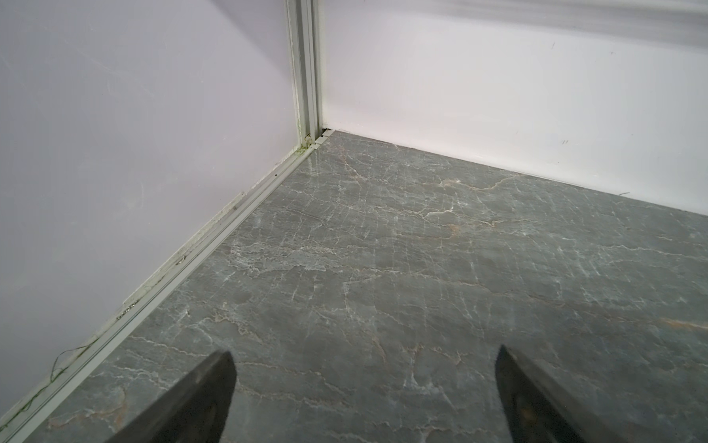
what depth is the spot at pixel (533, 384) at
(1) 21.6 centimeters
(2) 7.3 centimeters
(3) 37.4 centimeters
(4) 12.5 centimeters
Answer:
2
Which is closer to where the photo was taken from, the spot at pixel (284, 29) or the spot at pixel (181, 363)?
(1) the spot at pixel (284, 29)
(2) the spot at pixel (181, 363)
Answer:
2
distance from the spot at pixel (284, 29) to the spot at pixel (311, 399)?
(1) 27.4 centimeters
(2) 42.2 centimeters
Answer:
2
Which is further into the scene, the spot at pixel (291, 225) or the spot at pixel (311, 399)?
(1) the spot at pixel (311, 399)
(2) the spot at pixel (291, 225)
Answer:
2
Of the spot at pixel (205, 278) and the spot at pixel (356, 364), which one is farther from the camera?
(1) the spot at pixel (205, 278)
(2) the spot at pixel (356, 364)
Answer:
1
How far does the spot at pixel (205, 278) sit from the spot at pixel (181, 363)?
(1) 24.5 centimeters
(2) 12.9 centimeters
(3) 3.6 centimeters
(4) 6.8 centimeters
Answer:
4
